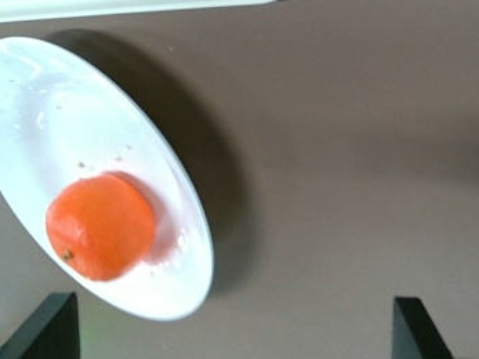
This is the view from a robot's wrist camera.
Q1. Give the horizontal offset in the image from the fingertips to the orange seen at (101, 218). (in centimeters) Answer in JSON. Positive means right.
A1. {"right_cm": -10.2}

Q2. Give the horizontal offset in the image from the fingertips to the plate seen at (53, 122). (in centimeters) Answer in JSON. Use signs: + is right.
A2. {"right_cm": -15.3}

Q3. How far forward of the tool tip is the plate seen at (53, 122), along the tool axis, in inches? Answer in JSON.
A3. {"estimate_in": 9.4}

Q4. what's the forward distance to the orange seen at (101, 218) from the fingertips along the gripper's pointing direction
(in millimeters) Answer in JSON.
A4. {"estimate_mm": 185}

